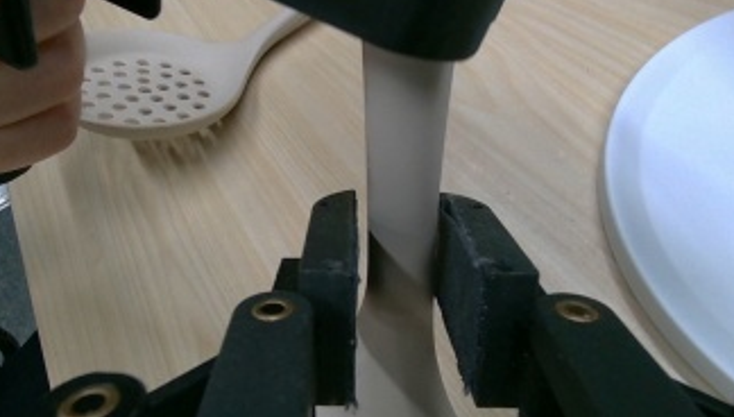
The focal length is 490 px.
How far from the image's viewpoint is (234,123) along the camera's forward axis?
26.7cm

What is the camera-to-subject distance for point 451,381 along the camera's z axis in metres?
0.179

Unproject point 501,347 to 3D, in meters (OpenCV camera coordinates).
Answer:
(0.021, 0.022, 0.078)

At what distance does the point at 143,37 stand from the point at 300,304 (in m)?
0.279

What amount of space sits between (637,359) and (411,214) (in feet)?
0.135

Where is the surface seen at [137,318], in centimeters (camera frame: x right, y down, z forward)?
(-10.3, 4.9, 21.7)

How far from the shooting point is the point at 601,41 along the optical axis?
247mm

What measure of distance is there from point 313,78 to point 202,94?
0.062 meters

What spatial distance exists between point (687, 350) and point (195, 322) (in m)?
0.184

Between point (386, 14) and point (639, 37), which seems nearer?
point (386, 14)

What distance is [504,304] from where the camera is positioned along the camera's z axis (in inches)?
2.99

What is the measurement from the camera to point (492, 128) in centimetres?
23.2

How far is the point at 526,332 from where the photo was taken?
77mm

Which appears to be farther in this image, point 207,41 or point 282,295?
point 207,41

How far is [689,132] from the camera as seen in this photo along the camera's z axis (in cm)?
20.0

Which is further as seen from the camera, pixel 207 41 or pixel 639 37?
pixel 207 41

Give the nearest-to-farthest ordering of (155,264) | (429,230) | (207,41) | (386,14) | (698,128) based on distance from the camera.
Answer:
(386,14) < (429,230) < (698,128) < (155,264) < (207,41)

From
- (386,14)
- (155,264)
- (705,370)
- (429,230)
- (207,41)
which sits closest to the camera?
(386,14)

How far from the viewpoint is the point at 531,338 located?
0.242 ft

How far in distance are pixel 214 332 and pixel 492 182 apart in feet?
0.445

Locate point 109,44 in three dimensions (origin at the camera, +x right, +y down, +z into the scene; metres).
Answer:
(-0.149, -0.095, 0.280)

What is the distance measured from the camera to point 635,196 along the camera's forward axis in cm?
19.1

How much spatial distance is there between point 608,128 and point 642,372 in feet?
0.606
